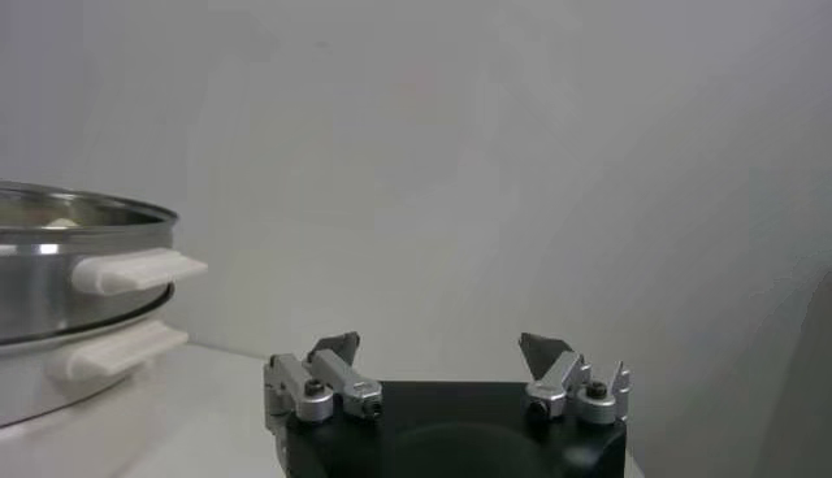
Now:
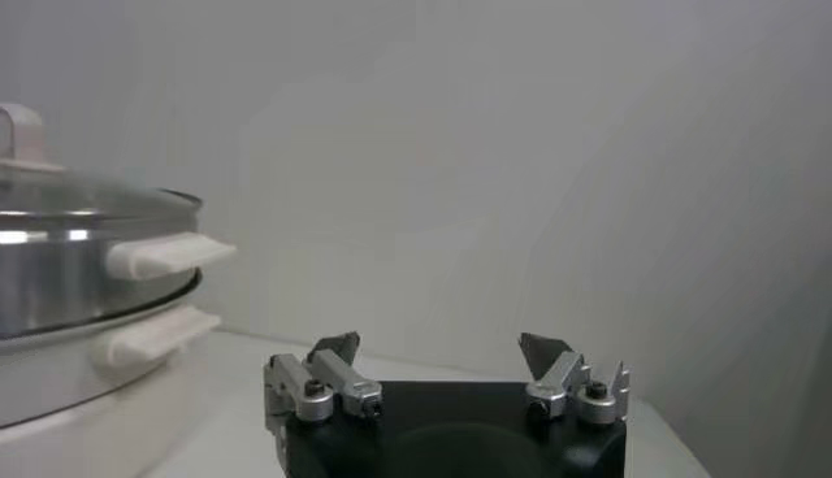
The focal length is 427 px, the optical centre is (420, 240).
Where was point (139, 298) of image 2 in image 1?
[104, 312]
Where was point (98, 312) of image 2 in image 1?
[61, 325]
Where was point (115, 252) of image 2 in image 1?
[82, 267]
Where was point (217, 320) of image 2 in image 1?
[185, 336]
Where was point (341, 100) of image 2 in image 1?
[325, 122]
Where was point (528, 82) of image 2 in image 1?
[506, 115]
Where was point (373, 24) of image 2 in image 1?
[360, 51]
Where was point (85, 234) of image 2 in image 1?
[54, 248]
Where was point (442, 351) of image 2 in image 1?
[413, 373]
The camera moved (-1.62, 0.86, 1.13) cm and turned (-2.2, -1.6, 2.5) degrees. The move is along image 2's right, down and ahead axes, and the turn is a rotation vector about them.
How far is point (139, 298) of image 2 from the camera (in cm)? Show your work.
Same point in image 1: (104, 312)
Lens distortion: small
Without the rotation = (104, 312) rotated by (2.2, 1.6, -2.5) degrees = (127, 307)
Parallax in x = 127 - 139 = -12 px
Pixels from centre = 127 - 420 = -293 px
Depth = (focal length · move right - pixels from centre · move ahead) / parallax = (427 · (-1.62) - (-293) · 1.13) / (-12) = (-691.74 - (-331.09)) / (-12) = -360.65 / (-12) = 30.1 cm
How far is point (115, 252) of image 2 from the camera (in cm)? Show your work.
Same point in image 1: (82, 267)
Lens distortion: small
Without the rotation = (82, 267) rotated by (2.2, 1.6, -2.5) degrees = (103, 264)
Parallax in x = 103 - 115 = -12 px
Pixels from centre = 103 - 420 = -317 px
Depth = (focal length · move right - pixels from centre · move ahead) / parallax = (427 · (-1.62) - (-317) · 1.13) / (-12) = (-691.74 - (-358.21)) / (-12) = -333.53 / (-12) = 27.8 cm
